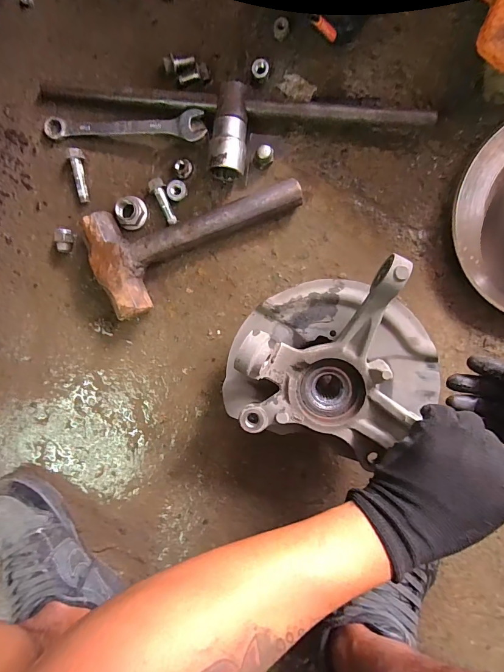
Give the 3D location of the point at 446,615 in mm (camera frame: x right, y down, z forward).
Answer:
(261, 375, 464)

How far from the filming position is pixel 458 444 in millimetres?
251

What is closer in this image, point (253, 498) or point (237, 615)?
point (237, 615)

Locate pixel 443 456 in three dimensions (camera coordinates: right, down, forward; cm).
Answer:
(13.6, 8.5, 24.6)

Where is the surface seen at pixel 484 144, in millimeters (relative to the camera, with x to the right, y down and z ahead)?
(259, -213, 385)

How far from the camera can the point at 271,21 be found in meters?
0.40

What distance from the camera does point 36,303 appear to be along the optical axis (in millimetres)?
463

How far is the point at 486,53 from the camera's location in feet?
1.03

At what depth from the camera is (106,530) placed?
498 millimetres

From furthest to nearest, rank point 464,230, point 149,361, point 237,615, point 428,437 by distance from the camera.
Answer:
point 149,361, point 464,230, point 428,437, point 237,615

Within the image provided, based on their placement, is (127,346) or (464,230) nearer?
(464,230)

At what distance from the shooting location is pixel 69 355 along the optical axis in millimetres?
473

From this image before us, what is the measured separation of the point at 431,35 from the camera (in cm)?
39.0

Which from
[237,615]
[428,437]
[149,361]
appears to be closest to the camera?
[237,615]

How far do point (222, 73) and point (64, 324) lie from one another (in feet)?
1.22

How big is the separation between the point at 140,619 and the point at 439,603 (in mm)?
458

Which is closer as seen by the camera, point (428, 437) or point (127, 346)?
point (428, 437)

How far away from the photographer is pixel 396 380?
363 mm

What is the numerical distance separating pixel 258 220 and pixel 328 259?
101 millimetres

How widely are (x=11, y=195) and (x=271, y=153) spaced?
337mm

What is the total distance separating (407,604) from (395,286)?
36.0 centimetres

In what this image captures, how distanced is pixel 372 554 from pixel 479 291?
1.037ft

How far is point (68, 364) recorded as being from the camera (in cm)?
47.5
